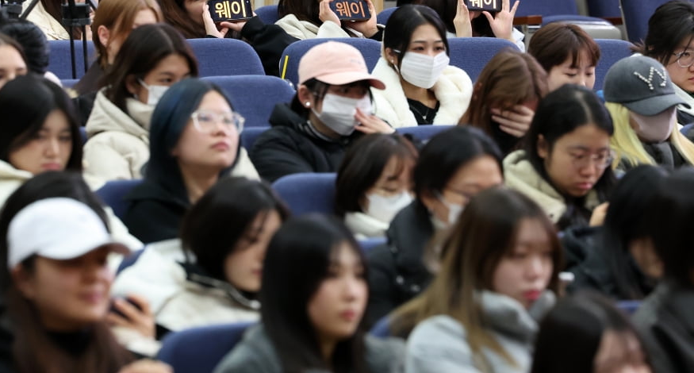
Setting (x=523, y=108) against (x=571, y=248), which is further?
(x=523, y=108)

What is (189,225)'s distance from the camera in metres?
4.83

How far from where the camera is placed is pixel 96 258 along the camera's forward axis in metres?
4.12

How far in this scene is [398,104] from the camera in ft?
27.1

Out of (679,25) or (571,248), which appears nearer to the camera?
(571,248)

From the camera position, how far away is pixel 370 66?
8.98m

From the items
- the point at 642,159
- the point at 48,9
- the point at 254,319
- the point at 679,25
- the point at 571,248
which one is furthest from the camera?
the point at 48,9

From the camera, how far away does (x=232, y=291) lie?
4.82 metres

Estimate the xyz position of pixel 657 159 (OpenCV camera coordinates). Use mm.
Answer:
(795, -70, 7321)

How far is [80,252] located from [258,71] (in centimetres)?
494

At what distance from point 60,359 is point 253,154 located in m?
2.96

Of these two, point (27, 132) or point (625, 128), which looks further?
point (625, 128)

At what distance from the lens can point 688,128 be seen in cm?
809

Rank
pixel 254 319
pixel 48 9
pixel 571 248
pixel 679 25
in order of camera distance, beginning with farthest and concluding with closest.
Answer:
pixel 48 9 → pixel 679 25 → pixel 571 248 → pixel 254 319

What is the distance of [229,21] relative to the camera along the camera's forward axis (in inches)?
375

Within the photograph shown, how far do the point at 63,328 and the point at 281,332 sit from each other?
32 cm

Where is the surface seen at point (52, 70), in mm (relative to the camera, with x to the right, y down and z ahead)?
(-939, -371, 9141)

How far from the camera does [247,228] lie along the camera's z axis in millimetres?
4759

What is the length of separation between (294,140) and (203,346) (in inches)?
107

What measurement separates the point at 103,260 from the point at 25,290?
0.12 meters

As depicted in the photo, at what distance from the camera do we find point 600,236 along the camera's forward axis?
543 centimetres

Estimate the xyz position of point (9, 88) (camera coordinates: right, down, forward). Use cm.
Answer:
(-66, -19, 565)

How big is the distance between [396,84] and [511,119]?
4.04 ft
